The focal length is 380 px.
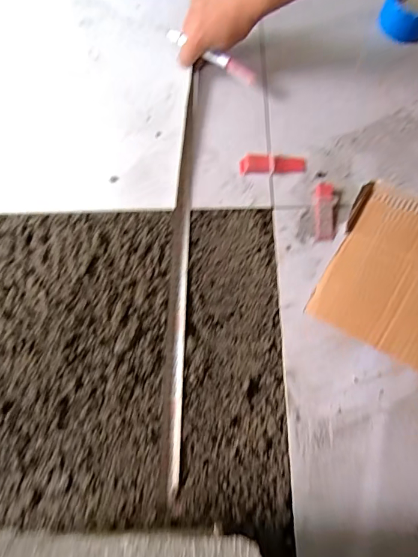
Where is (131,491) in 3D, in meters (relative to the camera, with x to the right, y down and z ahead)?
(-0.088, 0.240, 0.430)

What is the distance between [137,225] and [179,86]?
22.5cm

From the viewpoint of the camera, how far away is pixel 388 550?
41.1cm

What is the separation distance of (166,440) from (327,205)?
0.357 meters

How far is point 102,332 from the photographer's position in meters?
0.475

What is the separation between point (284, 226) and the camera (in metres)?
0.507

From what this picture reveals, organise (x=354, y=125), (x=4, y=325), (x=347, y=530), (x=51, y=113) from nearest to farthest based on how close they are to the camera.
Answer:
(x=347, y=530) < (x=4, y=325) < (x=354, y=125) < (x=51, y=113)

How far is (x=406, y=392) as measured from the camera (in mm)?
453

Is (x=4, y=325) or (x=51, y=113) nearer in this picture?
(x=4, y=325)

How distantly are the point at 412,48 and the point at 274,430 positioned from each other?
0.620m

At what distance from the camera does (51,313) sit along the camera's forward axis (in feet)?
1.567

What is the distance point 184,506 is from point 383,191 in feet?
1.525

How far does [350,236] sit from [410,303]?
0.364 feet

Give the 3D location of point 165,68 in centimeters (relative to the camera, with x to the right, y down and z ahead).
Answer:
(-6.4, -30.8, 55.8)

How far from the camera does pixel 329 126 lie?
548 mm

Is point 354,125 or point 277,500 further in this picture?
point 354,125

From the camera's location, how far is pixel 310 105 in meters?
0.561

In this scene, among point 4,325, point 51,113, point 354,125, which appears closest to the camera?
point 4,325

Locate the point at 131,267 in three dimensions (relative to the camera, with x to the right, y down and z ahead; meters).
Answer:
(-0.100, -0.014, 0.496)

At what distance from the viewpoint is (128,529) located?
0.415 meters

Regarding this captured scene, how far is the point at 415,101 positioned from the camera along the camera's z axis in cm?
56.1

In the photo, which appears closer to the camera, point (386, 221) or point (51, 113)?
point (386, 221)
